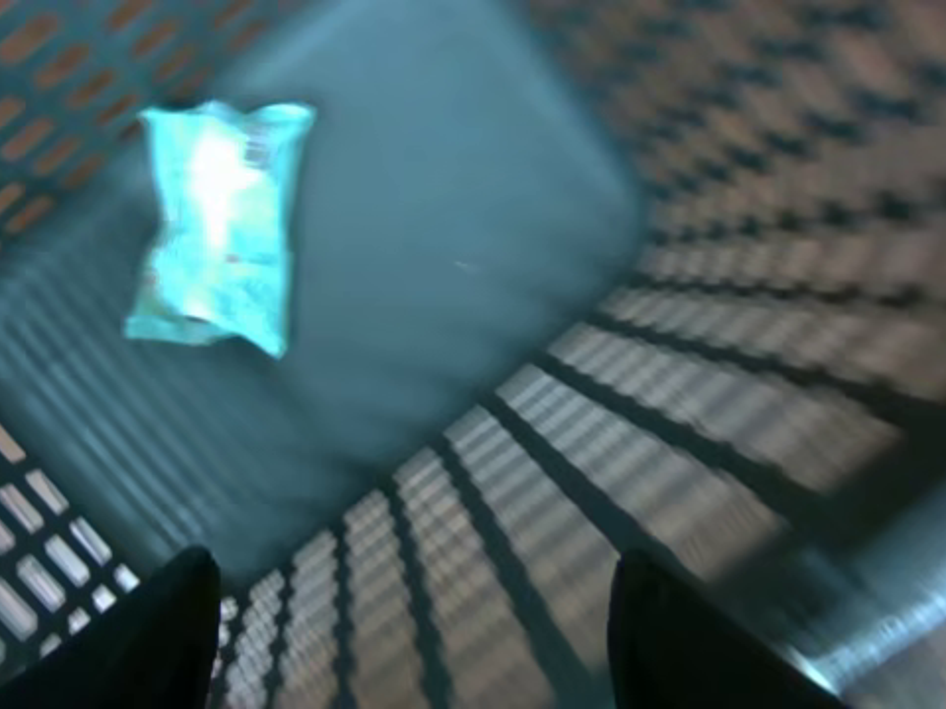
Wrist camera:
What side-to-side motion aligns the claw with the pale mint-green crinkly packet at pixel (213, 294)?
=> Best guess: 10.1 cm to the left.
how far in front of the tool tip is the pale mint-green crinkly packet at pixel (213, 294), along the approach
=> Close to 24.6 cm.
